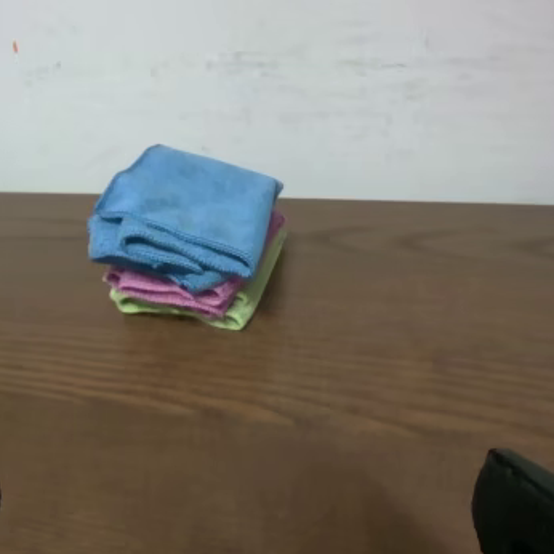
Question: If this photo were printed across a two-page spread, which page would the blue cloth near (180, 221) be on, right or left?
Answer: left

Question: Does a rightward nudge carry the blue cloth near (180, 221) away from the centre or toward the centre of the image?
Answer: toward the centre

